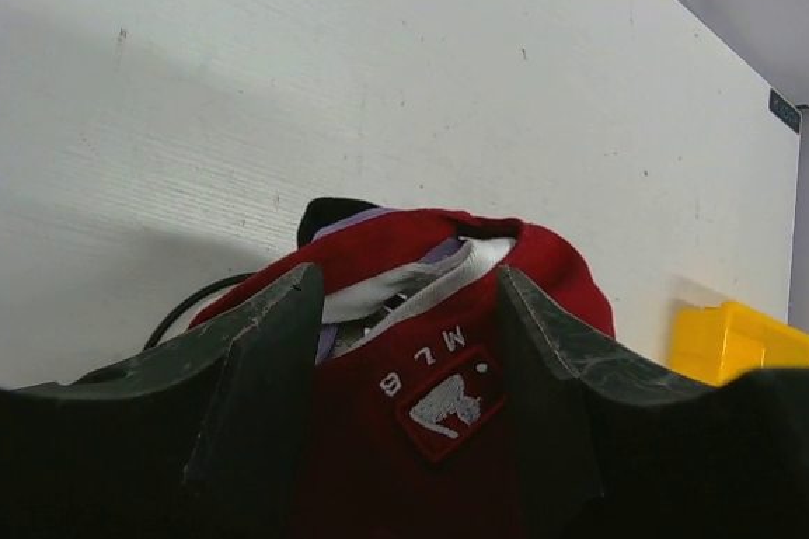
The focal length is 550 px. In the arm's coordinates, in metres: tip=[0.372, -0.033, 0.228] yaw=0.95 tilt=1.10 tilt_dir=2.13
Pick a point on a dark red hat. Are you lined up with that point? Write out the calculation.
Dark red hat: pixel (443, 437)
Going straight down, the gripper lands at: (380, 278)
Error right in the picture ≈ -0.002 m
Error up in the picture ≈ -0.037 m
Picture right, in the arm's axes = (cos(yaw), sin(yaw)) = (cos(0.95), sin(0.95)) = (0.582, 0.813)
Picture up, in the arm's axes = (-sin(yaw), cos(yaw)) = (-0.813, 0.582)
Move = error right × picture right + error up × picture up = -0.002 × (0.582, 0.813) + (-0.037) × (-0.813, 0.582) = (0.029, -0.023) m
New position = tip + move = (0.372, -0.033) + (0.029, -0.023) = (0.401, -0.056) m
Distance to move = √(0.029² + (-0.023)²) = 0.037 m
Lined up (within 0.02 m)? 0.037 ≥ 0.02, so no
